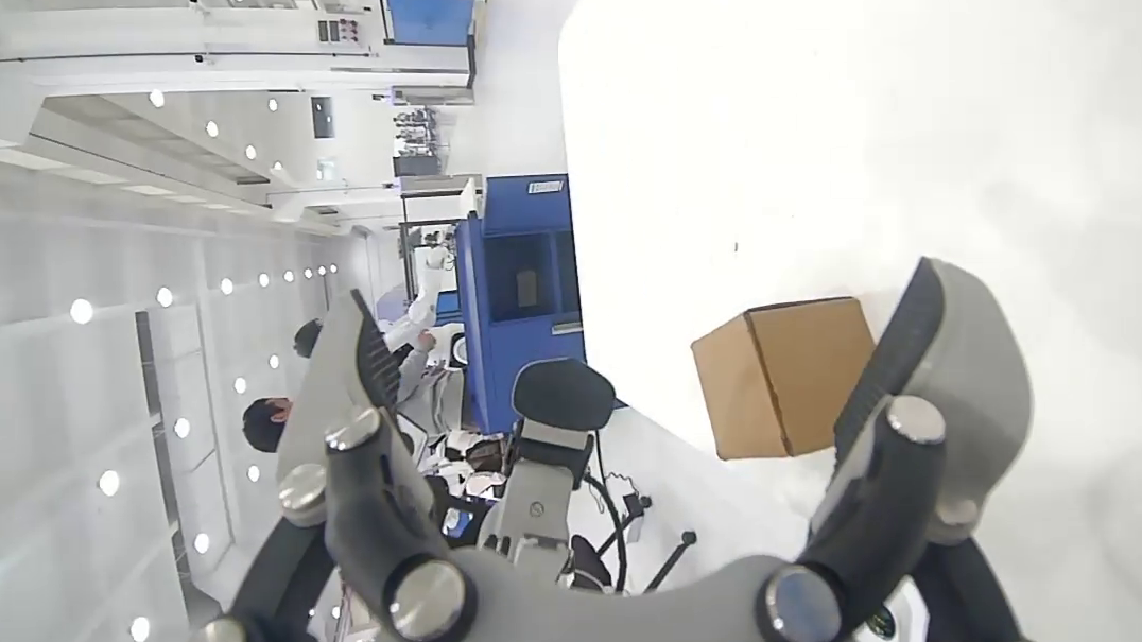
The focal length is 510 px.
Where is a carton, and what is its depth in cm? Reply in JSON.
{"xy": [788, 377], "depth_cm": 28.9}
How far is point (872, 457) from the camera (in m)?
0.070
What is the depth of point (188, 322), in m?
4.770
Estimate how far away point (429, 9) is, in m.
4.991
